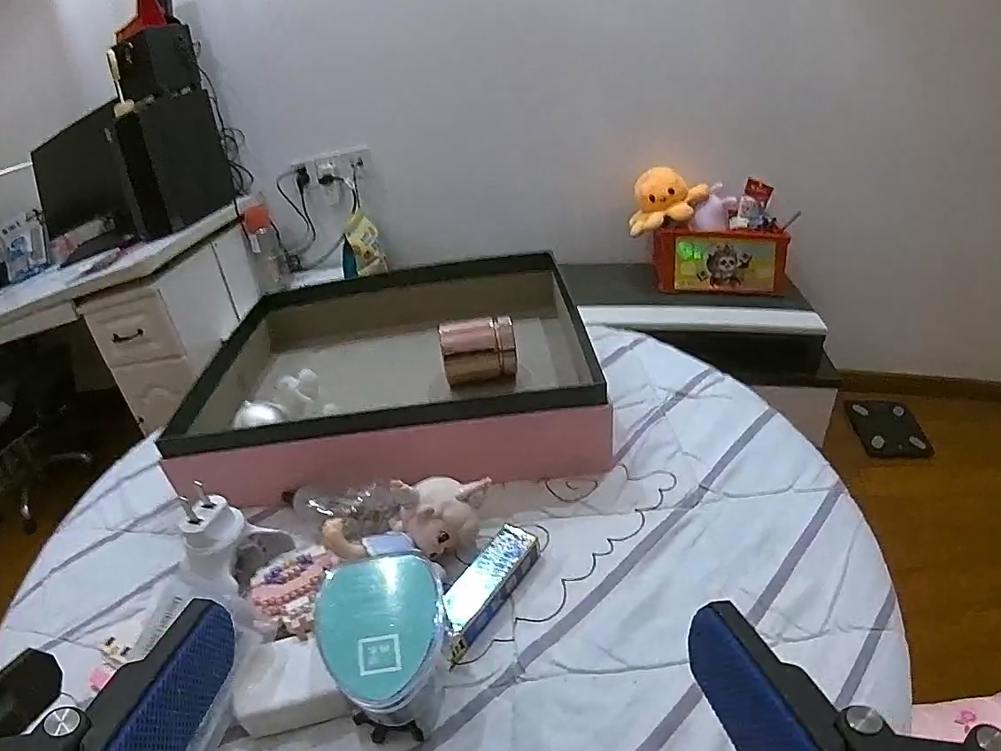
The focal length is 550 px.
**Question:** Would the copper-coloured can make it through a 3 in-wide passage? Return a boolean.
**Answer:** True

